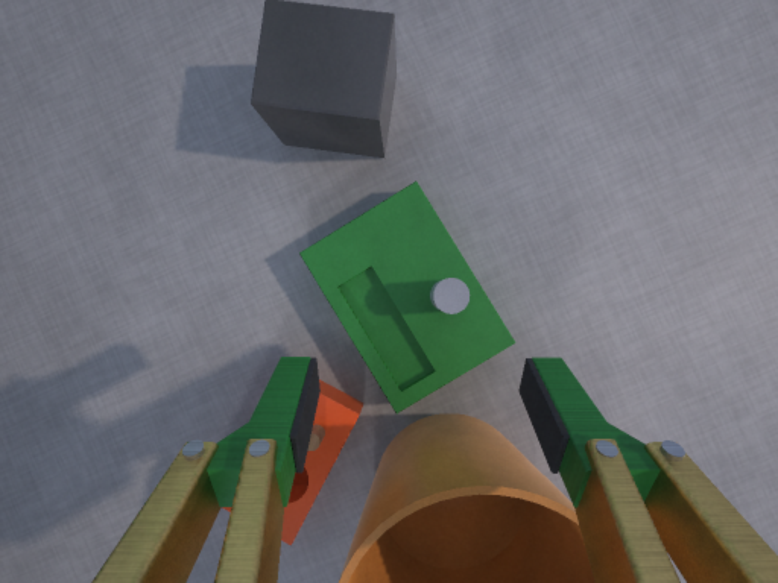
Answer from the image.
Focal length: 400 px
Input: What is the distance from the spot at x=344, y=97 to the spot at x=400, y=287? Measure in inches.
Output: 3.6 inches
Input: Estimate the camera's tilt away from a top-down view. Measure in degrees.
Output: 2°
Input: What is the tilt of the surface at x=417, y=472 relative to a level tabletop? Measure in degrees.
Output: 85°
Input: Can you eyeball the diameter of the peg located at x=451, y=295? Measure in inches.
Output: 0.6 inches
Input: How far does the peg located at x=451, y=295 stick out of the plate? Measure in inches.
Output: 0.9 inches
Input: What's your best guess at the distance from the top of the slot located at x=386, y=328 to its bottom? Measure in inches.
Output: 0.2 inches
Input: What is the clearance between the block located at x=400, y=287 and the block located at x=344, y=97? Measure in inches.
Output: 1.0 inches
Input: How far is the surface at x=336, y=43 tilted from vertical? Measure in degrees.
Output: 90°
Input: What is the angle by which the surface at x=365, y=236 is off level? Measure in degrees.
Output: 0°
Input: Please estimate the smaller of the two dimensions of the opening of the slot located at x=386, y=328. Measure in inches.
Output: 0.8 inches
